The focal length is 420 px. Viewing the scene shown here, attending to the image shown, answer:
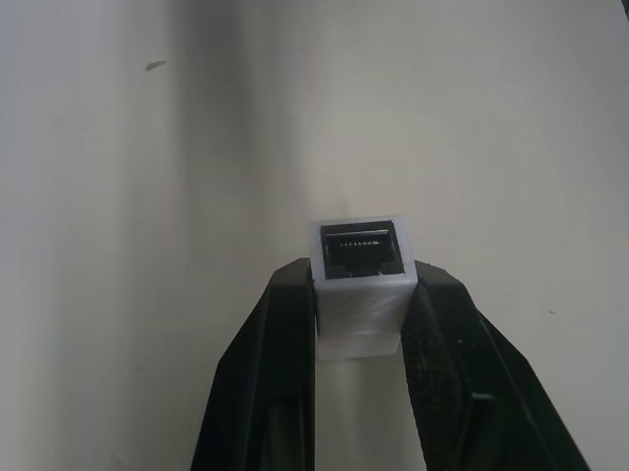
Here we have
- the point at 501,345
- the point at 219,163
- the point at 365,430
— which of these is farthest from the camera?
the point at 219,163

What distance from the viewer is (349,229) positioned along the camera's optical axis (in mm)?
85

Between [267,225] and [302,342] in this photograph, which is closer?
[302,342]

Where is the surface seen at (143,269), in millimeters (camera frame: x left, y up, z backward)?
(49, -10, -120)

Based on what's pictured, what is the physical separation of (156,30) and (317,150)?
74 mm

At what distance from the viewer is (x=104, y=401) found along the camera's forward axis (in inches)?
4.30

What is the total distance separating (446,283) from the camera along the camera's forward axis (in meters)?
0.078

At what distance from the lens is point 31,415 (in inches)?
4.27

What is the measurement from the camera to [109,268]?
120 millimetres

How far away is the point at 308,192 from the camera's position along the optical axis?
12.9 cm

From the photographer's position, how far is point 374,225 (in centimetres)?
8.5

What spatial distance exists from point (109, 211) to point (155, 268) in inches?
0.94

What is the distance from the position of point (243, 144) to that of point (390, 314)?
0.247 ft

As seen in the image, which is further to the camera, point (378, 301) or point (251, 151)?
point (251, 151)

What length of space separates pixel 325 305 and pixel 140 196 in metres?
0.075

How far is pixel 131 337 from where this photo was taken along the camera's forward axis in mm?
114

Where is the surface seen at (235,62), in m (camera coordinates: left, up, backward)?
(0.027, 0.059, -0.143)
